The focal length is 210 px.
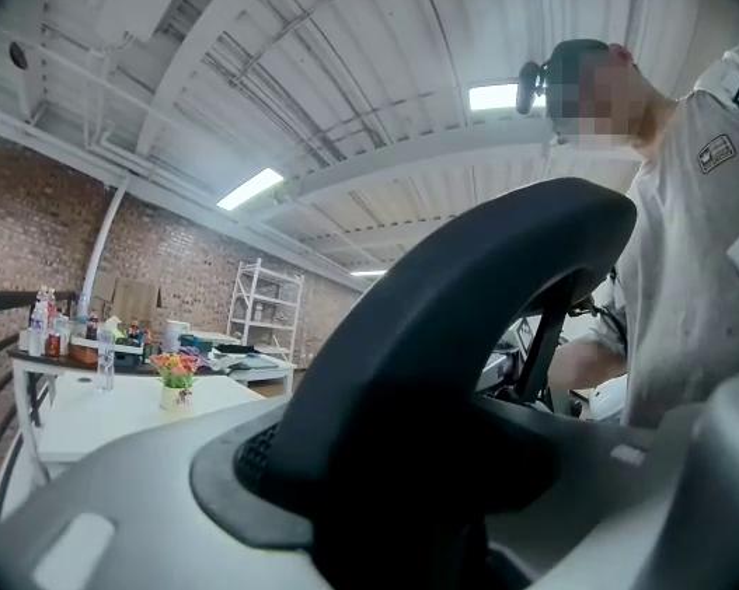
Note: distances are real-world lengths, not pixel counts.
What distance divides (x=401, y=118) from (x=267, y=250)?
3354mm

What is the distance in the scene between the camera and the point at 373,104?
5.001 feet

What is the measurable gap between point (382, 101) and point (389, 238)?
241.8 centimetres

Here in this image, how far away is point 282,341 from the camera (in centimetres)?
419.6

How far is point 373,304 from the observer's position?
0.075m

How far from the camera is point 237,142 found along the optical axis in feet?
6.414

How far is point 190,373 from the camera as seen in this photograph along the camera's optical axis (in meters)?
0.586

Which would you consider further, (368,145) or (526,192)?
(368,145)

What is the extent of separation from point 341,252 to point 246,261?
2.097 m

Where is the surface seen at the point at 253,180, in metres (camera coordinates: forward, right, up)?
(1.818, -1.168, 1.150)

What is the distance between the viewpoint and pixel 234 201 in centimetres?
218.2

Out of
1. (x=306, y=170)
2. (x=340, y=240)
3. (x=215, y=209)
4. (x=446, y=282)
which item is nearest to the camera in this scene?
(x=446, y=282)

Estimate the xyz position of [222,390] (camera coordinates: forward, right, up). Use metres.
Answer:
(0.841, -0.700, -0.452)

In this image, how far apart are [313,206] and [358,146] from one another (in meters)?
1.533

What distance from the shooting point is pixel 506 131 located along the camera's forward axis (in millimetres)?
1389

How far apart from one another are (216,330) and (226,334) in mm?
195

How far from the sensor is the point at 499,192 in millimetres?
2419

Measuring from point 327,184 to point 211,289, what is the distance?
8.142 feet

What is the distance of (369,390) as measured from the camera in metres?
0.067

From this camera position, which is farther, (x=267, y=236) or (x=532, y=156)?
(x=267, y=236)

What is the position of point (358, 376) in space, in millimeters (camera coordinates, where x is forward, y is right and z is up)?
(68, -4, -27)

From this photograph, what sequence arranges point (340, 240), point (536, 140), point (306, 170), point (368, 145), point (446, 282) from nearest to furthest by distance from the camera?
point (446, 282) → point (536, 140) → point (368, 145) → point (306, 170) → point (340, 240)

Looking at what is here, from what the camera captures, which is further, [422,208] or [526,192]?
[422,208]
